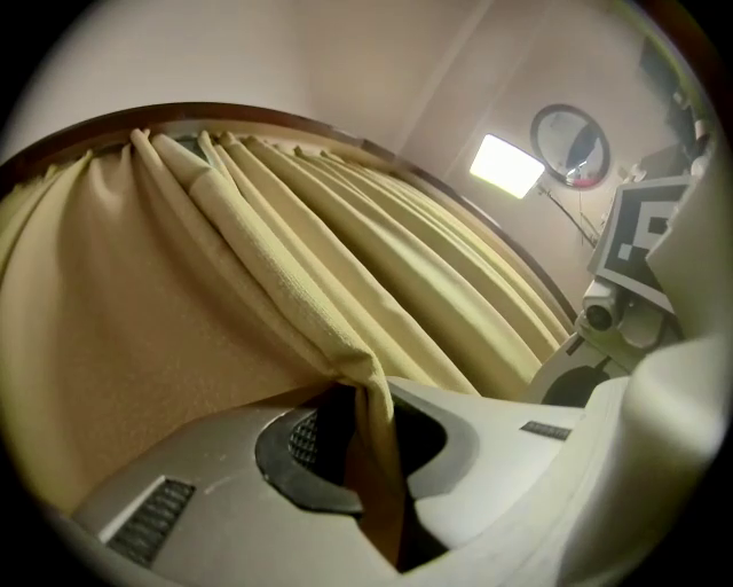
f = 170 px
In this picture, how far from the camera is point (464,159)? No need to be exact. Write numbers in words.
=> Fifty-two inches
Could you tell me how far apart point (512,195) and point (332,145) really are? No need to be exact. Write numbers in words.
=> Forty-six inches
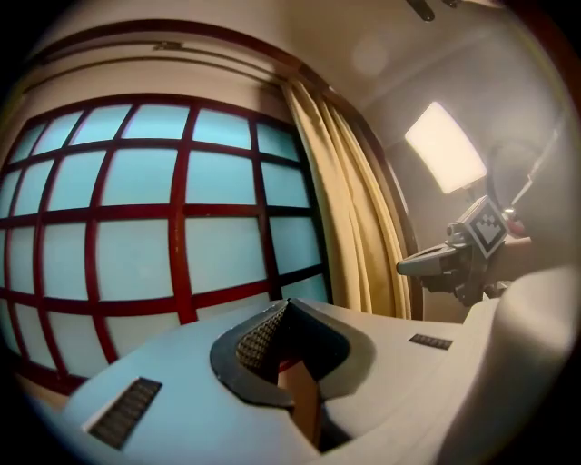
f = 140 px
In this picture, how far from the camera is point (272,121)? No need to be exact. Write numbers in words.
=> Twenty-six inches
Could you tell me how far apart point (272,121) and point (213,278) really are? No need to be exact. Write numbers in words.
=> Thirty-two inches
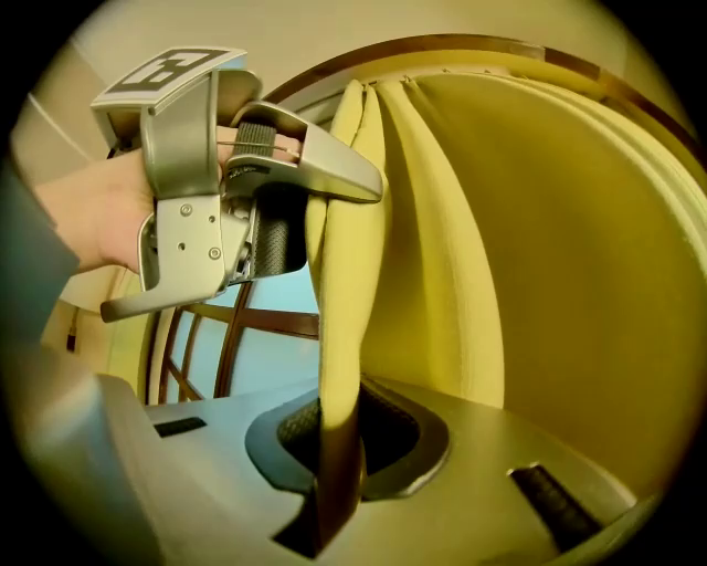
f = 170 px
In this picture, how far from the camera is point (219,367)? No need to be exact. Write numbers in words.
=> Twelve inches
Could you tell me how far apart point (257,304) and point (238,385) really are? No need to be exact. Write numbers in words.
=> Seven inches
